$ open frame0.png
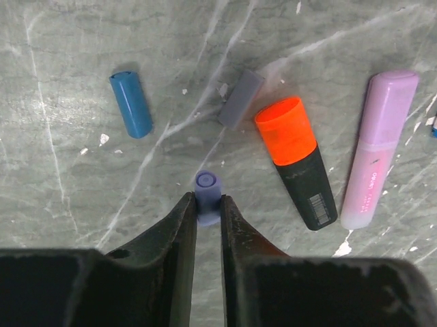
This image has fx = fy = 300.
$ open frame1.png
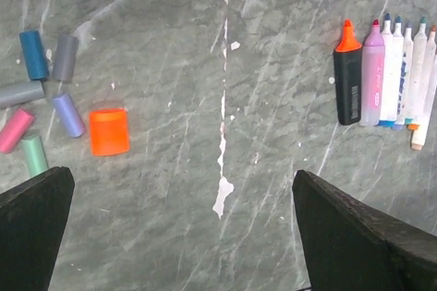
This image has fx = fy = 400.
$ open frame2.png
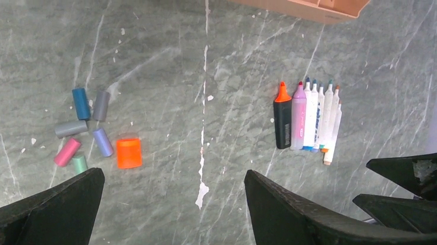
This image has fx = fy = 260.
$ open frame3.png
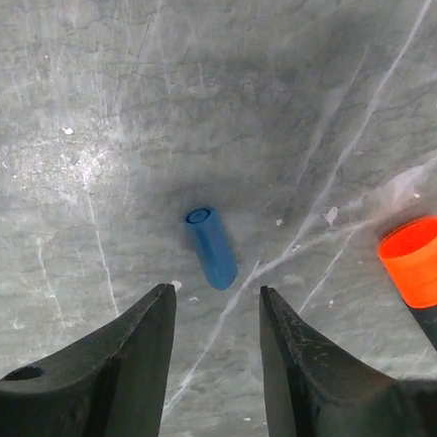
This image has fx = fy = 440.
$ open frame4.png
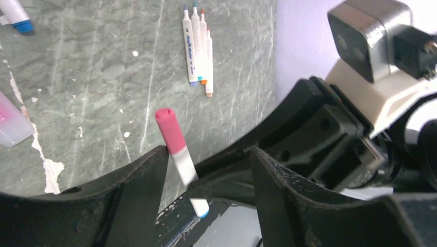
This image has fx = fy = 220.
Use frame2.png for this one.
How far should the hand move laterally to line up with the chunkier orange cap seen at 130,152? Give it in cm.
left by 5.5
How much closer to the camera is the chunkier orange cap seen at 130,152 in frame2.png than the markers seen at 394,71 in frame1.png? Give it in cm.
11.6
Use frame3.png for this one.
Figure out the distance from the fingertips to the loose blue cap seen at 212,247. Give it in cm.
1.7
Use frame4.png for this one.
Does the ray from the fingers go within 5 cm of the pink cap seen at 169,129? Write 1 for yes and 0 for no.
1
